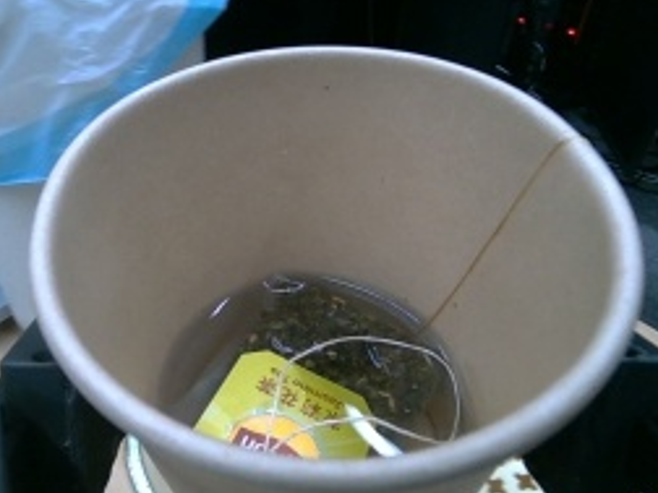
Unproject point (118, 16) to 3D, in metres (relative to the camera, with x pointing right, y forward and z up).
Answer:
(-0.094, 0.245, 0.103)

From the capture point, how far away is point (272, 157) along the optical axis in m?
0.110

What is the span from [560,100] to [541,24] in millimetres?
286

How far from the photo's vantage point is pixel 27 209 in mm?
285

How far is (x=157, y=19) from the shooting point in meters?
0.257

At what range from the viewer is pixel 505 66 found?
183.6cm

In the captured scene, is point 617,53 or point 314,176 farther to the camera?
point 617,53

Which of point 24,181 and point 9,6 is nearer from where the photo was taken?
point 9,6

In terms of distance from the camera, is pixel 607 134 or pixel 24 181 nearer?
pixel 24 181

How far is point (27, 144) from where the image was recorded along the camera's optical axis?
0.251 m

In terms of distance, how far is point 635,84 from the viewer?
169.9cm

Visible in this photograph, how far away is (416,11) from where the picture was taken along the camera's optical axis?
1565 mm

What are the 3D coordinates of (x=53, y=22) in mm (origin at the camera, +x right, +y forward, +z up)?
(-118, 231, 97)

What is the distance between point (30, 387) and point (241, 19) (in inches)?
62.39

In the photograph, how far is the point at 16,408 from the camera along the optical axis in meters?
0.065

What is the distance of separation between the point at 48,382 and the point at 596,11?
2190 mm

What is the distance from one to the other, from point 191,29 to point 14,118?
9.6 centimetres
